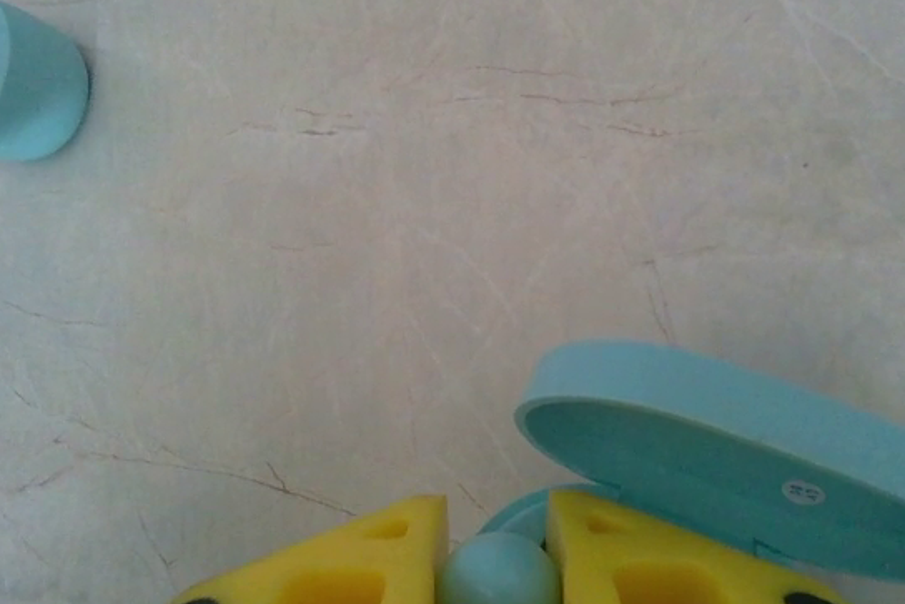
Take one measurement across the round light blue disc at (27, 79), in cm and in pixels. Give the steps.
Physical size: about 3.8 cm
Opposite edges: (27, 12), (27, 160)
Apparent size = 160 - 12 = 148 px
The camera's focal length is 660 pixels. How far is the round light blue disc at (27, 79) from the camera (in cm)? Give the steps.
Depth = focal length * physical size / apparent size = 660 * 3.8 / 148 = 16.9 cm
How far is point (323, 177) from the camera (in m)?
0.147
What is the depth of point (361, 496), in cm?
13.6
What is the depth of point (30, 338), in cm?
18.1
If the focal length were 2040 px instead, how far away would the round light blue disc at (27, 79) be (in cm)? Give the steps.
Depth = focal length * physical size / apparent size = 2040 * 3.8 / 148 = 52.4 cm
